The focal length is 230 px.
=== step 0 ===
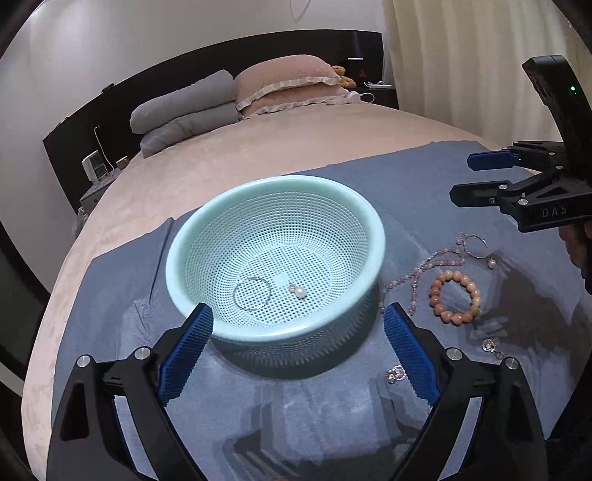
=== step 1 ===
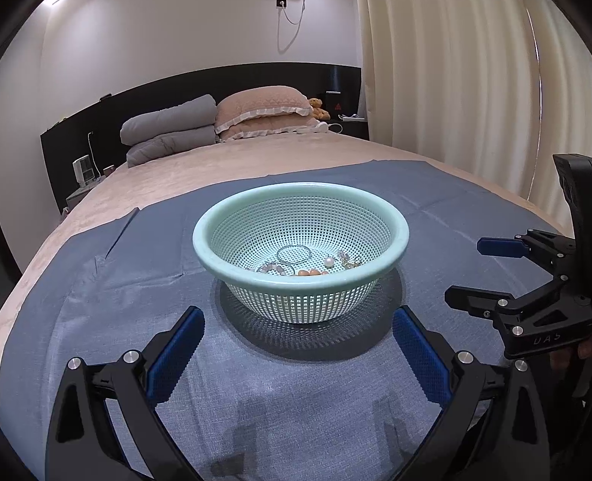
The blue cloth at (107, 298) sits 9 in from the camera.
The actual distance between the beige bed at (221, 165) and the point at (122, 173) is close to 29 in.
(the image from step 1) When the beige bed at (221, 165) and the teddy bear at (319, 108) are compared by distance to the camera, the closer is the beige bed.
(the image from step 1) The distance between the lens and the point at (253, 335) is 8 in.
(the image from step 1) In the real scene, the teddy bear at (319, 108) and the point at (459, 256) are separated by 69 in, point to point.
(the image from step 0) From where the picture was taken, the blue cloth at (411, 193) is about 14 in away.
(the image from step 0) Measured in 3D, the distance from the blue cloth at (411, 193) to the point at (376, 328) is 10 in.
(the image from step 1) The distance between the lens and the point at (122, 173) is 38 in.
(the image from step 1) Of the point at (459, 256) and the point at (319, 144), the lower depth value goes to the point at (459, 256).
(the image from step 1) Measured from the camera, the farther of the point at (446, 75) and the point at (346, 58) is the point at (346, 58).
